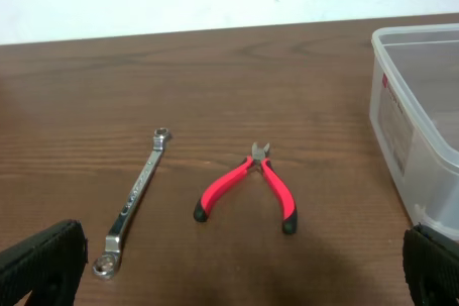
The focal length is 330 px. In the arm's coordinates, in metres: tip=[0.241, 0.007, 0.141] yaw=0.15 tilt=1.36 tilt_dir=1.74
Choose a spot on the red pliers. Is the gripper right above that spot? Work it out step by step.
Red pliers: at (255, 160)
Where the gripper would land: below the image
Offset right in the image ≈ 0.000 m
Offset up in the image ≈ 0.182 m
Image right, in the arm's axes = (cos(yaw), sin(yaw)) = (cos(0.15), sin(0.15)) = (0.989, 0.149)
Image up, in the arm's axes = (-sin(yaw), cos(yaw)) = (-0.149, 0.989)
Move = offset right × image right + offset up × image up = 0.000 × (0.989, 0.149) + 0.182 × (-0.149, 0.989) = (-0.027, 0.180) m
Target = tip + move = (0.241, 0.007) + (-0.027, 0.180) = (0.214, 0.187) m
Length of the move = √((-0.027)² + 0.180²) = 0.182 m
Lined up (within 0.02 m)? 0.182 ≥ 0.02, so no
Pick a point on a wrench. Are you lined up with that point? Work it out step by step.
Wrench: at (107, 264)
Where the gripper would land: below the image
Offset right in the image ≈ -0.119 m
Offset up in the image ≈ 0.078 m
Image right, in the arm's axes = (cos(yaw), sin(yaw)) = (cos(0.15), sin(0.15)) = (0.989, 0.149)
Image up, in the arm's axes = (-sin(yaw), cos(yaw)) = (-0.149, 0.989)
Move = offset right × image right + offset up × image up = -0.119 × (0.989, 0.149) + 0.078 × (-0.149, 0.989) = (-0.129, 0.059) m
Target = tip + move = (0.241, 0.007) + (-0.129, 0.059) = (0.112, 0.066) m
Length of the move = √((-0.129)² + 0.059²) = 0.142 m
Lined up (within 0.02 m)? 0.142 ≥ 0.02, so no
